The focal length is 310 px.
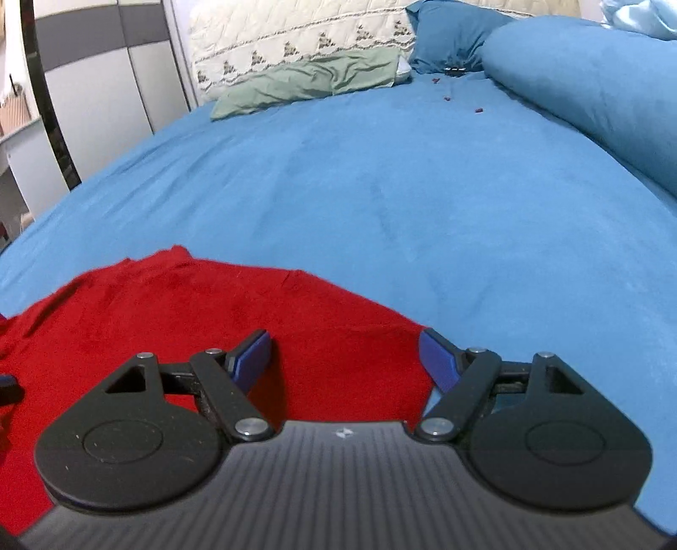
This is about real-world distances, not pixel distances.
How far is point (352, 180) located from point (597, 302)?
257 mm

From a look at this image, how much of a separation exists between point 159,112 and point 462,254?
1.620 metres

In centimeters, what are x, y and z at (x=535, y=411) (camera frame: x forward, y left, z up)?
(5.6, -4.4, -3.2)

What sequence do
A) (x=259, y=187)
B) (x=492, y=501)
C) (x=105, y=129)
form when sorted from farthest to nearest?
1. (x=105, y=129)
2. (x=259, y=187)
3. (x=492, y=501)

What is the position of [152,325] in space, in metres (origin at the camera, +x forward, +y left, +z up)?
(0.165, 0.117, -0.034)

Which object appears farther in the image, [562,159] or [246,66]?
[246,66]

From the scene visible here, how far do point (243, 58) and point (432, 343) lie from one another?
1399 mm

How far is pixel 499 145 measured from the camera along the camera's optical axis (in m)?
0.329

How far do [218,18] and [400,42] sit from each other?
0.809 meters

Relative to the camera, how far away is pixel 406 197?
265mm

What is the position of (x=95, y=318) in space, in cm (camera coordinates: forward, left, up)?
(19.4, 20.0, -4.0)

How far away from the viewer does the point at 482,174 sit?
0.903 ft

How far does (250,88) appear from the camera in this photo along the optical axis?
0.868 m

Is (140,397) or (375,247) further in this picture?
(375,247)

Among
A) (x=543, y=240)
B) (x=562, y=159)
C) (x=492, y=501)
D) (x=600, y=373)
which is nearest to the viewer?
(x=492, y=501)

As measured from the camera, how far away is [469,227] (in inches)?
8.21

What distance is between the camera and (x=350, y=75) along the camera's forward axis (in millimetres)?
783

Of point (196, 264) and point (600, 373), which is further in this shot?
point (196, 264)

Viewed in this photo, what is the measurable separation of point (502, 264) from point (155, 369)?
0.589ft

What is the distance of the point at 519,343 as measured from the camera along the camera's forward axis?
4.94 inches

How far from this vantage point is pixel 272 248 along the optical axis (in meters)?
0.236

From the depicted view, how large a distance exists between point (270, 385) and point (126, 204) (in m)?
0.507

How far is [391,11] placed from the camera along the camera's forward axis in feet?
2.820
